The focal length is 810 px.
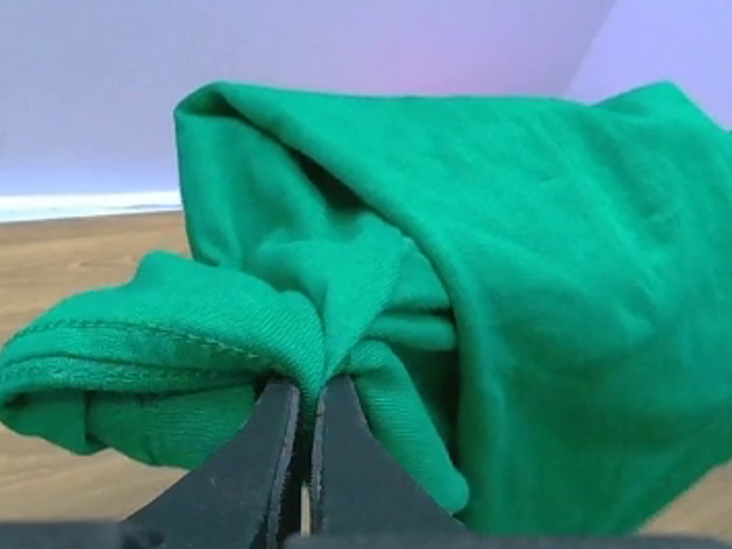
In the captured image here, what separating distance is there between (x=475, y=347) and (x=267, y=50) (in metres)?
0.650

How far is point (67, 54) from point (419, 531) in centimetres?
67.7

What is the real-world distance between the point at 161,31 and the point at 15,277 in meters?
0.244

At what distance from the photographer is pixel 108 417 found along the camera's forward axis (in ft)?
0.446

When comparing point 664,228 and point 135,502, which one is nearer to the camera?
point 664,228

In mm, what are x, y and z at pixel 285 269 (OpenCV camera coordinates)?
(-16, -1, 156)

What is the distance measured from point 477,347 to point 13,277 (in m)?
0.587

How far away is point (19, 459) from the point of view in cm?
54.1

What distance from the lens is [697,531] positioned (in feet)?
2.324

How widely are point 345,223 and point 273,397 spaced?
5.7 centimetres

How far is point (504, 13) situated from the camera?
885 millimetres

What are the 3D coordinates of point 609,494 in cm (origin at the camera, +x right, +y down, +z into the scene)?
(6.4, 5.8, 21.2)

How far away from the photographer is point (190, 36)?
0.715 metres

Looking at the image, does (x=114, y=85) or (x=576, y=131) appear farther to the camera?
(x=114, y=85)

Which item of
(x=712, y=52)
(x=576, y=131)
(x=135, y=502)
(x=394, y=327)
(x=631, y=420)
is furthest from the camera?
(x=712, y=52)

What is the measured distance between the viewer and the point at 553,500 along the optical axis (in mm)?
201

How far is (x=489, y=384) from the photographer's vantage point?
0.173 m

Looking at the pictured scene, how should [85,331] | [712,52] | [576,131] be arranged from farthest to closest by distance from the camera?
1. [712,52]
2. [576,131]
3. [85,331]

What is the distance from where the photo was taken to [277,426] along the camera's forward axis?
0.368 feet

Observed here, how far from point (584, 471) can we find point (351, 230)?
0.089 m

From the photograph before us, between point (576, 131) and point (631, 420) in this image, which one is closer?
point (631, 420)

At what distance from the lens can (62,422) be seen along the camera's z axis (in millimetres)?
136

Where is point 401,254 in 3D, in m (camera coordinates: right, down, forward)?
(0.007, -0.004, 0.162)
